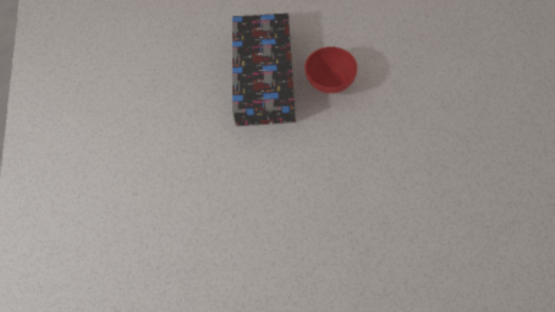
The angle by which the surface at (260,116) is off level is 90°.
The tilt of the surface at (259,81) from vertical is 90°.
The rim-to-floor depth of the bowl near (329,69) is 3.7 cm.
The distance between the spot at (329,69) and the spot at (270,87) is 11.9 cm.
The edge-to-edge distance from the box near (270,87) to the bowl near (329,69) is 1.9 cm.
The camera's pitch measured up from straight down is 30°.
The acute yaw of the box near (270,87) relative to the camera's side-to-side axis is 88°.
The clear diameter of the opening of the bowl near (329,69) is 7.9 cm.
